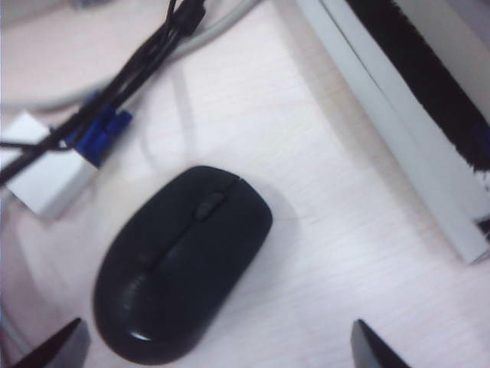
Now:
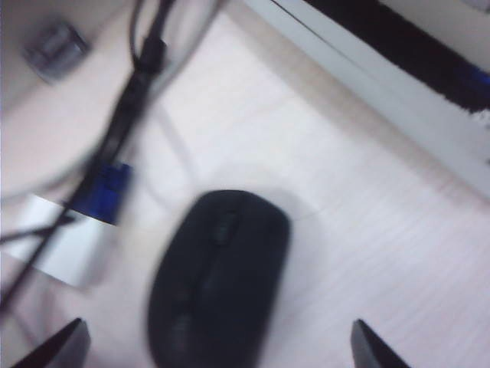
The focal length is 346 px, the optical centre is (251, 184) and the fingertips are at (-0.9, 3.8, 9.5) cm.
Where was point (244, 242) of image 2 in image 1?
[222, 225]
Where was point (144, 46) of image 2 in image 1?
[183, 5]
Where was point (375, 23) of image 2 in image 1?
[413, 58]
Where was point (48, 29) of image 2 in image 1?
out of view
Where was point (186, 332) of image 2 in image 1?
[137, 295]
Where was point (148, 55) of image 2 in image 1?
[185, 15]
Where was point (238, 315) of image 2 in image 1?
[194, 293]
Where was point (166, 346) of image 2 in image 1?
[113, 301]
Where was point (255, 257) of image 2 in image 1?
[229, 243]
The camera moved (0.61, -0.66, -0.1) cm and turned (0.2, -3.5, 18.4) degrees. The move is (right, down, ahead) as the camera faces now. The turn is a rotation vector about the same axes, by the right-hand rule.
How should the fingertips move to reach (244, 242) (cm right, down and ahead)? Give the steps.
Same point in image 1: (222, 225)
Lens distortion: small
Without the rotation = (222, 225) rotated by (-0.2, 3.5, -18.4) degrees = (257, 230)
Shift in x = 257 − 244 = 13 px
Pixels from centre = 257 − 251 = 6 px
Depth = (focal length × move right − pixels from centre × move ahead) ÷ shift = (346 × 0.61 − 6 × (-0.1)) ÷ 13 = (211.06 − (-0.6)) ÷ 13 = 211.66 ÷ 13 = 16.3 cm
Right of the camera = (x − centre x) × depth ÷ focal length = (244 − 251) × 16.3 ÷ 346 = -0.3 cm
Down from the camera = (y − centre y) × depth ÷ focal length = (242 − 184) × 16.3 ÷ 346 = 2.7 cm
From the fingertips = (right, down, depth) − fingertips = (-0.3, 2.7, 16.3) − (-0.9, 3.8, 9.5) = (0.6, -1.1, 6.8) cm
Would the fingertips close on that exact spot? no
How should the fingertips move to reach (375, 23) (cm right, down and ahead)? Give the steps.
Same point in image 1: (413, 58)
Lens distortion: small
Without the rotation = (413, 58) rotated by (-0.2, 3.5, -18.4) degrees = (389, 7)
Shift in y = 7 − 23 = -16 px
Pixels from centre = 7 − 184 = -177 px
Depth = (focal length × move down − pixels from centre × move ahead) ÷ shift = (346 × (-0.66) − (-177) × (-0.1)) ÷ (-16) = (-228.36 − 17.7) ÷ (-16) = -246.06 ÷ (-16) = 15.4 cm
Right of the camera = (x − centre x) × depth ÷ focal length = (375 − 251) × 15.4 ÷ 346 = 5.5 cm
Down from the camera = (y − centre y) × depth ÷ focal length = (23 − 184) × 15.4 ÷ 346 = -7.2 cm
From the fingertips = (right, down, depth) − fingertips = (5.5, -7.2, 15.4) − (-0.9, 3.8, 9.5) = (6.4, -11.0, 5.9) cm
Would the fingertips close on that exact spot? no
